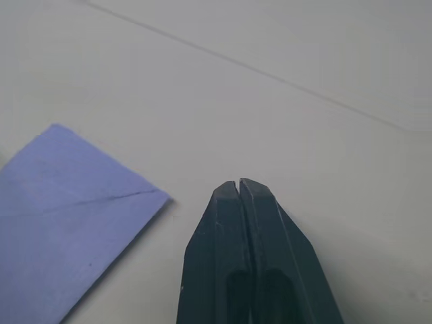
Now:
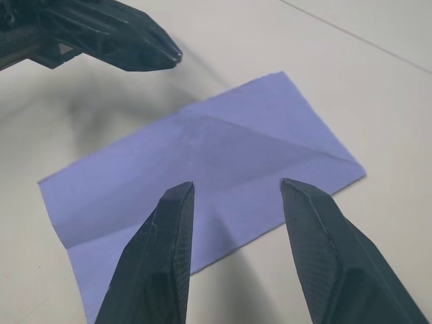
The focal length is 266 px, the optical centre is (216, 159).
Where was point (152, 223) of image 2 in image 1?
on the gripper
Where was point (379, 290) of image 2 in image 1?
on the gripper
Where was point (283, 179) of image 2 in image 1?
moved
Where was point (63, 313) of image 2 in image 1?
out of view
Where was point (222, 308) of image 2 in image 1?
out of view
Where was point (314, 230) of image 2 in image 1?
on the gripper
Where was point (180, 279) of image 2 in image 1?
on the gripper
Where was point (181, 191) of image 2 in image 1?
on the gripper
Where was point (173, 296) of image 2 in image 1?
on the gripper
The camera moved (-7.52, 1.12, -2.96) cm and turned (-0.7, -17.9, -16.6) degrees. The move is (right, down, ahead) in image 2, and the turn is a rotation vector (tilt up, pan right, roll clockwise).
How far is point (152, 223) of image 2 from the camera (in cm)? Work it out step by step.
In image 1: it moves with the camera, so can't triangulate
Depth by eye: about 6.9 cm
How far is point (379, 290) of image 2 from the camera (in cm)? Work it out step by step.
In image 1: it moves with the camera, so can't triangulate
Depth by eye: about 5.5 cm
